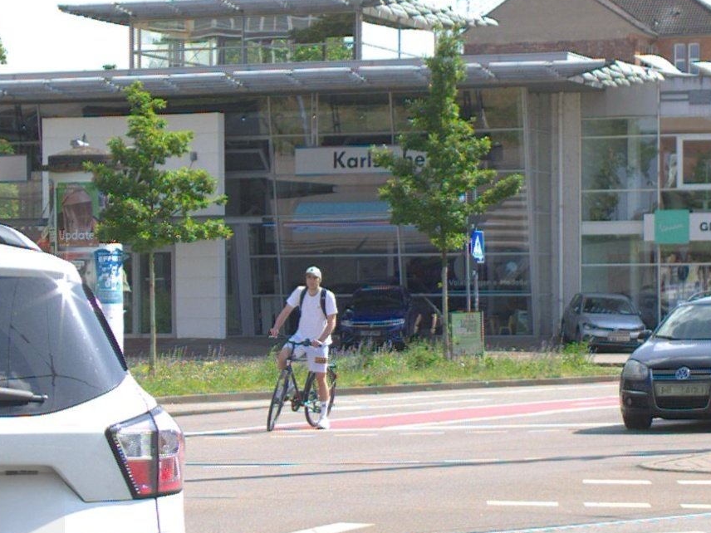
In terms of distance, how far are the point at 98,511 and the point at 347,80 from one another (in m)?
69.9

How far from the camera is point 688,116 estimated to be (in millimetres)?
77805

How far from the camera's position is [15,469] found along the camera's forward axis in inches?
251

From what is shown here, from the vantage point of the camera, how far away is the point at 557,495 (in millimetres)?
20421

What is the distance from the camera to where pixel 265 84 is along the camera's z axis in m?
77.0

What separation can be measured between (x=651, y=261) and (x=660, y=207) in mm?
1595

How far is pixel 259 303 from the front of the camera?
79.5m

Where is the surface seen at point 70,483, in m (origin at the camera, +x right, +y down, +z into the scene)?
(-0.65, 0.49, 6.42)

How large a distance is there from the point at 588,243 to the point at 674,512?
59004 millimetres

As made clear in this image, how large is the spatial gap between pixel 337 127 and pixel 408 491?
5767 centimetres

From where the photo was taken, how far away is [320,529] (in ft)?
58.2

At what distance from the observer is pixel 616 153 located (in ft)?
258

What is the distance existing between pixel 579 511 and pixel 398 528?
1.72 metres

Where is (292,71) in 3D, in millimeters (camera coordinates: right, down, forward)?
(-1657, -5093, 75082)

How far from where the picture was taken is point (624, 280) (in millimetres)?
78905

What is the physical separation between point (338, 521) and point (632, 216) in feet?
196

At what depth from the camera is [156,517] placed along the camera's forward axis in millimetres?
6579

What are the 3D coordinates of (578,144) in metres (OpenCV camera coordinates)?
(6.06, -3.31, 78.11)
